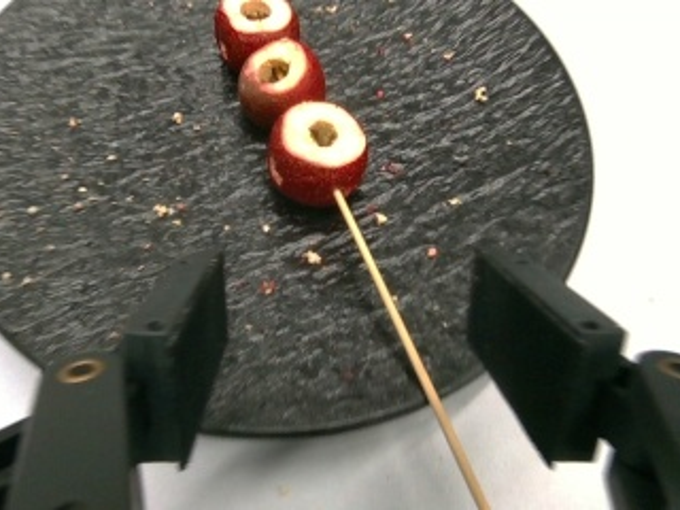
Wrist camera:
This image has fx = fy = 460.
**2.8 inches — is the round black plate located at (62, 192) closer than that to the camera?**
No.

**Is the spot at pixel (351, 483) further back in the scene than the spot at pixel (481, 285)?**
Yes.

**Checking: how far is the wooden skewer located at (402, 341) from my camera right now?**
4.8 inches.

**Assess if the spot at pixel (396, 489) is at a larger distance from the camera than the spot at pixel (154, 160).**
No.

